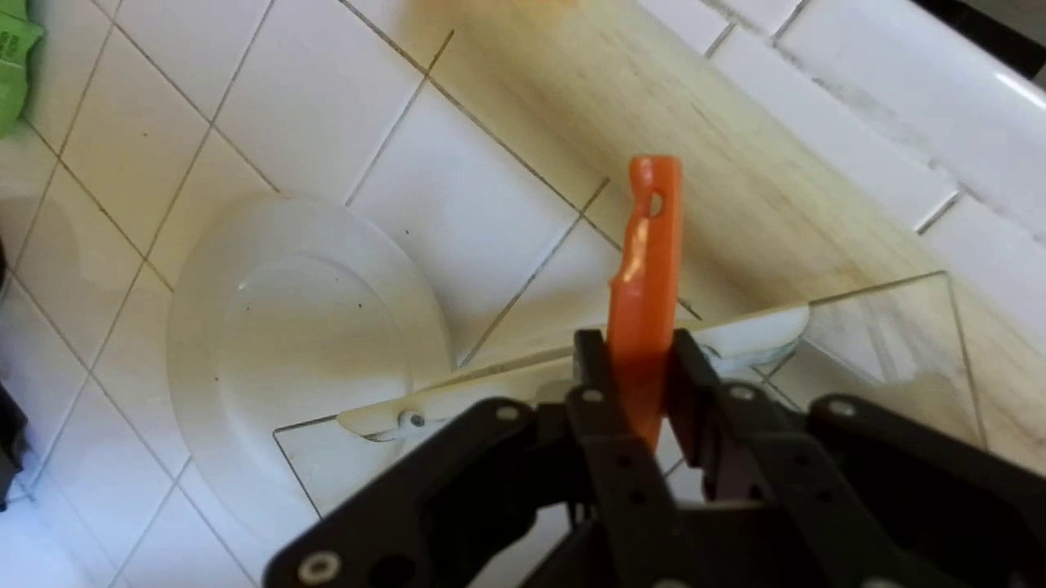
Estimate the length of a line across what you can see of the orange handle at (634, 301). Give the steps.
Actual size: about 1.7 cm
Opposite edges: (610, 299), (676, 305)
Size in the image = sqrt((676 - 610)^2 + (305 - 299)^2) = 66 px
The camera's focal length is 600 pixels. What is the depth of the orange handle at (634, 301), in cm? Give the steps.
Distance = focal length * actual size / size in the image = 600 * 1.7 / 66 = 15.5 cm
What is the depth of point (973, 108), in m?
0.23
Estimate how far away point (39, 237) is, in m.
0.46
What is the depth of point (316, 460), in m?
0.28
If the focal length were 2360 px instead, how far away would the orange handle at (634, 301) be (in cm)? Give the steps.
Distance = focal length * actual size / size in the image = 2360 * 1.7 / 66 = 60.8 cm
